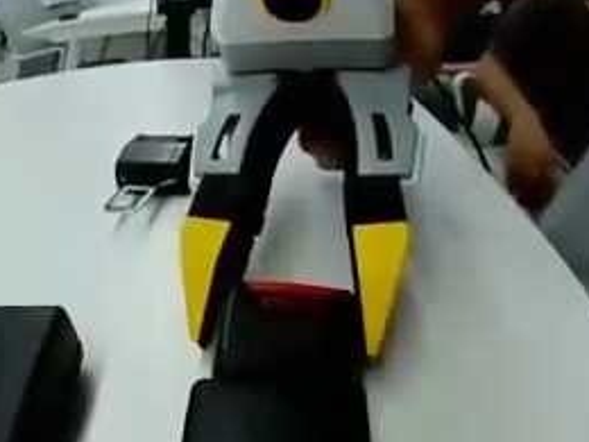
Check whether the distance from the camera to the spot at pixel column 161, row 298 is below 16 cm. no
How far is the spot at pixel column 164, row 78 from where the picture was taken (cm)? The spot at pixel column 164, row 78 sits about 56.7 cm away.
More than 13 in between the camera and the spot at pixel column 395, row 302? no
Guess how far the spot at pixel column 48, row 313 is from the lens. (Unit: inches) Its depth is about 5.8 in.
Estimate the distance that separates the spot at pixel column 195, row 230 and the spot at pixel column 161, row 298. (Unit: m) Estimated: 0.039 m.
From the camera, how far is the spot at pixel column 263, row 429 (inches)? It's about 4.5 in away.
